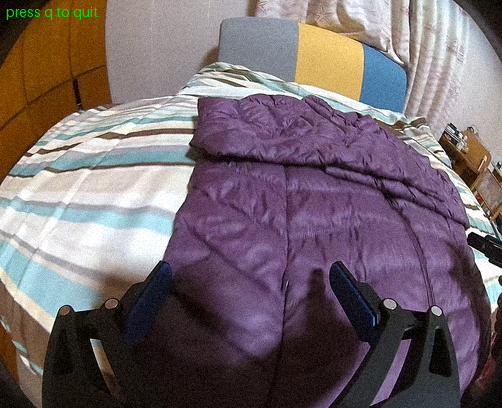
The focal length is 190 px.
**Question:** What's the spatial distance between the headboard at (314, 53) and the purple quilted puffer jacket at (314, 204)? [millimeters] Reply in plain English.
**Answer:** Around 948 millimeters, point to point.

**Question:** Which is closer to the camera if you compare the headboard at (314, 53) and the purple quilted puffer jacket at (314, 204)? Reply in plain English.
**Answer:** That's the purple quilted puffer jacket.

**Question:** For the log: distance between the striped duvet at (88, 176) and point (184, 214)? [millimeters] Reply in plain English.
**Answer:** 189 millimeters

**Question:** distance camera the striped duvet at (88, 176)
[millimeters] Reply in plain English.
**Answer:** 194 millimeters or so.

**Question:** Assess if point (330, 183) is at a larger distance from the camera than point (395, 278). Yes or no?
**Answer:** yes

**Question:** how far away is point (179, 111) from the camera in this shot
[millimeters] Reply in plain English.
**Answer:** 317 millimeters, roughly.

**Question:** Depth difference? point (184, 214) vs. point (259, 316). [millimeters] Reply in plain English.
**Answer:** The gap is 43 millimeters.

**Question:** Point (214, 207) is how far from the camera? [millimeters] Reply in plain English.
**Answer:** 143 millimeters from the camera.

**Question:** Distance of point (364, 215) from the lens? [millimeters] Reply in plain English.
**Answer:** Approximately 157 millimeters.

